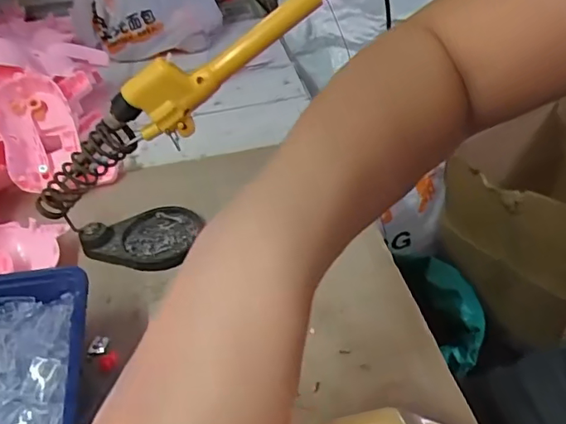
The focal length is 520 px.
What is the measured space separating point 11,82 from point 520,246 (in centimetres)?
70.6

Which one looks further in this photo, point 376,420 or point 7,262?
point 7,262

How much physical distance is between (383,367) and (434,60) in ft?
0.588

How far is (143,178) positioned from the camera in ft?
1.563

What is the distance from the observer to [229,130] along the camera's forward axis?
56.0 cm

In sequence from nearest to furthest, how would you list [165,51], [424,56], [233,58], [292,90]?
[424,56] → [233,58] → [292,90] → [165,51]

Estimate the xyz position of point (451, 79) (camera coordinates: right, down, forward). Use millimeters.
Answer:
(88, -69, 271)

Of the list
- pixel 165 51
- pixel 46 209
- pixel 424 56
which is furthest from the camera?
pixel 165 51

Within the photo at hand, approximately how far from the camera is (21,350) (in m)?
0.284

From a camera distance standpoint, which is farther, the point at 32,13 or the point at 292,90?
the point at 32,13

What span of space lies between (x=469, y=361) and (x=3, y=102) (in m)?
0.663

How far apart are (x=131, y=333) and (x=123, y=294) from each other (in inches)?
1.70

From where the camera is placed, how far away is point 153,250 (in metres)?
0.410

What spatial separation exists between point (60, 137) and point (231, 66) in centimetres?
24.6

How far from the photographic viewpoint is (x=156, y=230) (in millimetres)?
430

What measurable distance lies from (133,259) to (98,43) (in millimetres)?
472

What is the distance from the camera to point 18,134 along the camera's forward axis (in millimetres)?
509

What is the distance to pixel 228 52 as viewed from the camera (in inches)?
13.68

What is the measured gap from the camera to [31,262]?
411mm

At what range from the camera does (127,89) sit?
347mm

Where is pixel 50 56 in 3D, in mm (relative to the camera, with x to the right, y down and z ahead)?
(-251, -167, 560)

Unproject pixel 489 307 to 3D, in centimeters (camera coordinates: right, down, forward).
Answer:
(36.5, 16.9, 92.0)

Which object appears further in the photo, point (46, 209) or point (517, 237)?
point (517, 237)
